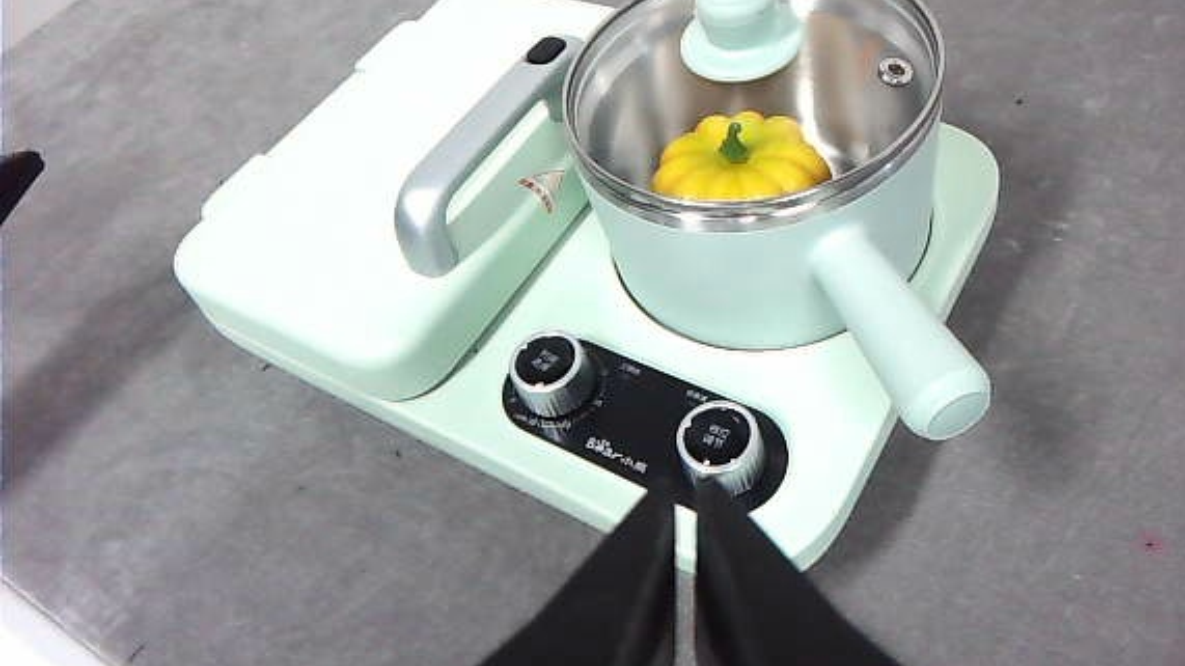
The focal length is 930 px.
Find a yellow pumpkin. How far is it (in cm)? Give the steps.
Pixel: (743, 156)
Edge pixels: (661, 161), (814, 150)
Size in the image = √((814 − 661)² + (161 − 150)²) = 153 px
True size ≈ 6.6 cm
Distance = focal length × true size / size in the image = 930 × 6.6 / 153 = 40.1 cm
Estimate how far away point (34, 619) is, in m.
0.450
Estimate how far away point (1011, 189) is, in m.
0.508
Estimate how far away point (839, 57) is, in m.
0.379
